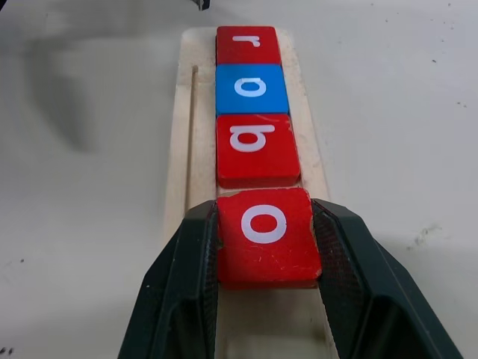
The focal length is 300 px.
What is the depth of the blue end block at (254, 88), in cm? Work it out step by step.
Physical span ~ 3.1 cm
Edges: (216, 89), (285, 88)
Span in the image = sqrt((285 - 216)**2 + (89 - 88)**2) = 69 px
Depth = focal length * physical span / span in the image = 300 * 3.1 / 69 = 13.5 cm
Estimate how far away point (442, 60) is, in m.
0.17
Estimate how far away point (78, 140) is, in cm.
12.7
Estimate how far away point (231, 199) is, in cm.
9.6
